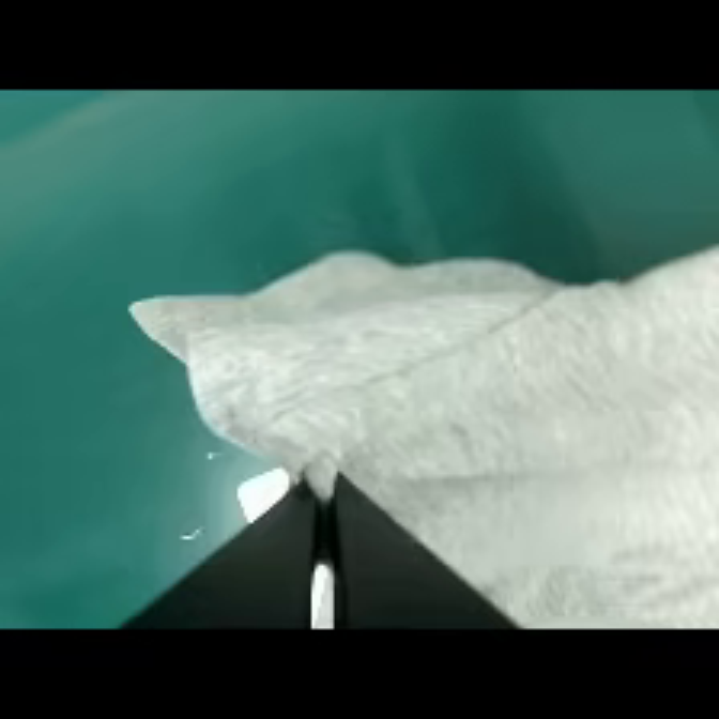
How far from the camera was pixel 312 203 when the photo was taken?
0.397m

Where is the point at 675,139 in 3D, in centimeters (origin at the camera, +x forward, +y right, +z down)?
(38.1, 16.8, -11.5)

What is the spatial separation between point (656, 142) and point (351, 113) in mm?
153

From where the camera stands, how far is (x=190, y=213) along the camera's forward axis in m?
0.403

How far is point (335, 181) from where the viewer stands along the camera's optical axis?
1.302ft

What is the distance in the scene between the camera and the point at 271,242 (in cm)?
39.6

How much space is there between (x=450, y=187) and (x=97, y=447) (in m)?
0.221

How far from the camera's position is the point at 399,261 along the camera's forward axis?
0.387 metres

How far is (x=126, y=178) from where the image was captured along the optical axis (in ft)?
1.346

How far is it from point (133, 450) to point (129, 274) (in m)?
0.092

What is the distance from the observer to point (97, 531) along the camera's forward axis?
0.380 meters

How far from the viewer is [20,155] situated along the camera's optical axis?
0.418m

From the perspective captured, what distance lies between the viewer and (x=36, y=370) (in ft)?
1.306

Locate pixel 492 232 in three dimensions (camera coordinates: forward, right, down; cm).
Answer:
(38.4, 7.8, -6.9)

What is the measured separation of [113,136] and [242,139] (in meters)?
0.071

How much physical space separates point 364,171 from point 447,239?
0.184 ft

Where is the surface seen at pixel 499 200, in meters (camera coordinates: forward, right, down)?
(0.386, 0.082, -0.086)

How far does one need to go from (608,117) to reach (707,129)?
48 mm
